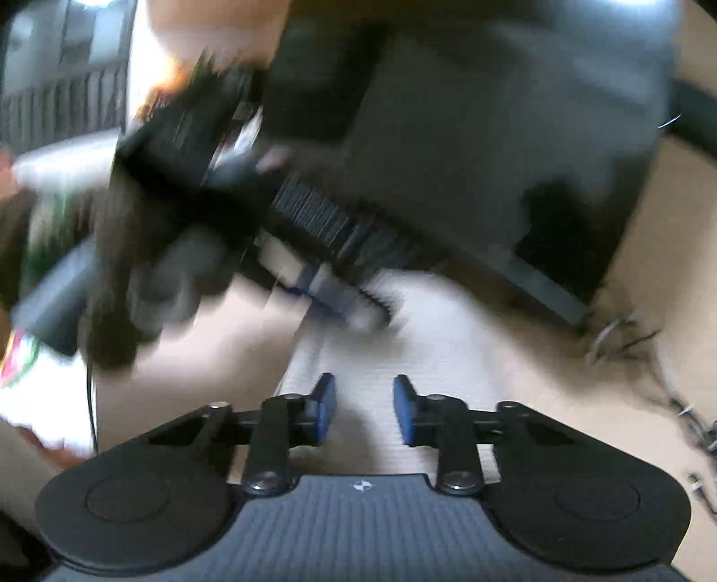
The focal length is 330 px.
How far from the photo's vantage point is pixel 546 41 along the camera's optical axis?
0.189m

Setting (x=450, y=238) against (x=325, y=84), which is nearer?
(x=450, y=238)

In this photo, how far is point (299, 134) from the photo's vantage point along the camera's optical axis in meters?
0.543

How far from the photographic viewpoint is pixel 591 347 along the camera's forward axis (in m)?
0.369

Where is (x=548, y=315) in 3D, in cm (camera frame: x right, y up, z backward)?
(14.4, -0.8, -24.2)

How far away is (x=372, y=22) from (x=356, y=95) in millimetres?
126

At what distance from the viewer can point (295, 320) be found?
34.3 centimetres

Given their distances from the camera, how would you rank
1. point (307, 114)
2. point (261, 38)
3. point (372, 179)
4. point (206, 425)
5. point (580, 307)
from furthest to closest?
point (261, 38) > point (307, 114) > point (372, 179) > point (580, 307) > point (206, 425)

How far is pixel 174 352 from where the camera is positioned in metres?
0.282

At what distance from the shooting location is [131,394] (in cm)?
23.3

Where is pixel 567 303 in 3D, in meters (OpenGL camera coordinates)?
(0.154, 0.002, -0.229)

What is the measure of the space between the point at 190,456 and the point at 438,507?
5.1 cm

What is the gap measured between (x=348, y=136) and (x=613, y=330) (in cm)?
41.3

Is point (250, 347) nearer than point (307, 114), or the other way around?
point (250, 347)

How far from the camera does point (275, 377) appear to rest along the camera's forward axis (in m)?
0.281

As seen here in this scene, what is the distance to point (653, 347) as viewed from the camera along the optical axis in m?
0.303

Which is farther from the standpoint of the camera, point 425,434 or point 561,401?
point 561,401

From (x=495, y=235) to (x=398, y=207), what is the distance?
0.414 ft

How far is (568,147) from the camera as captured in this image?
206mm

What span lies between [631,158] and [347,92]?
0.387m

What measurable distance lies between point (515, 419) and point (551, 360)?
32.3 cm

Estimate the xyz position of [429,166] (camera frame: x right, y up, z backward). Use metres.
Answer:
(0.064, 0.141, -0.321)

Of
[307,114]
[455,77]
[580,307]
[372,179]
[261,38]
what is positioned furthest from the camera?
[261,38]
